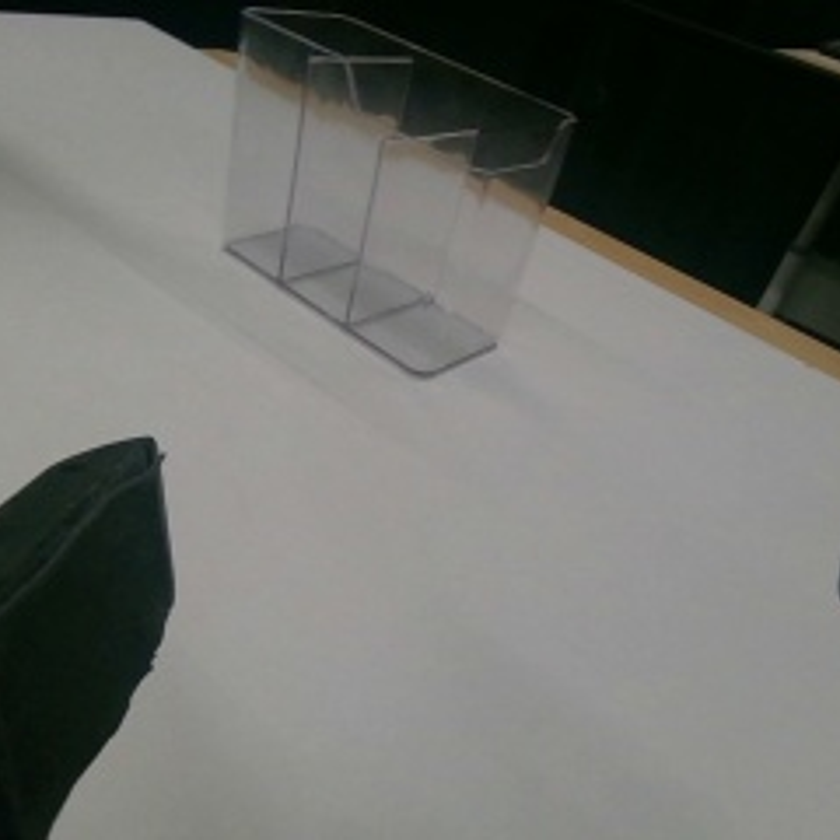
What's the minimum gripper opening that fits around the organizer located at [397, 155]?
Approximately 13.2cm.
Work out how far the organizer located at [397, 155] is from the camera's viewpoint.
Approximately 26.5cm.
